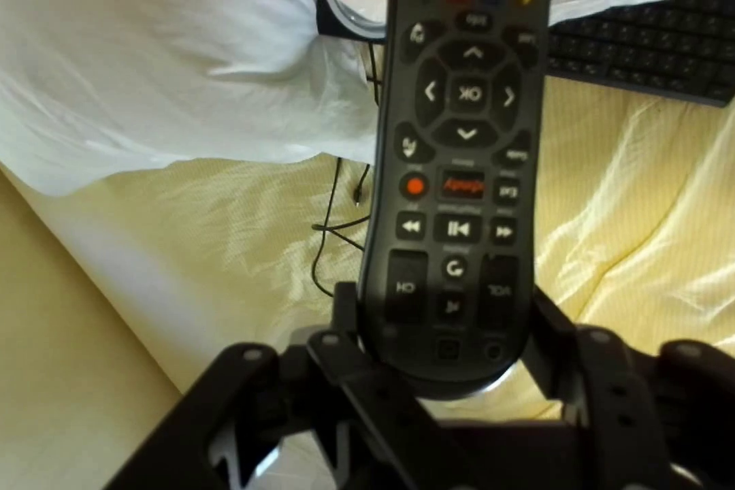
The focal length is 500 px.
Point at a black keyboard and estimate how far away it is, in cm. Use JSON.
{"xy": [670, 54], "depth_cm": 49.2}
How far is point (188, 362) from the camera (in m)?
1.25
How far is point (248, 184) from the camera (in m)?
0.81
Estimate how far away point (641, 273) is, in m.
0.67
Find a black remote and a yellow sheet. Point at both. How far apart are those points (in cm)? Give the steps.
Black remote: pixel (459, 204), depth ≈ 13.6 cm
Yellow sheet: pixel (642, 204), depth ≈ 61.1 cm
Difference across the image ≈ 33.4 cm
Depth difference = 61.1 - 13.6 = 47.5 cm
Distance = √(difference across the image² + depth difference²) = √(33.4² + 47.5²) = 58.1 cm
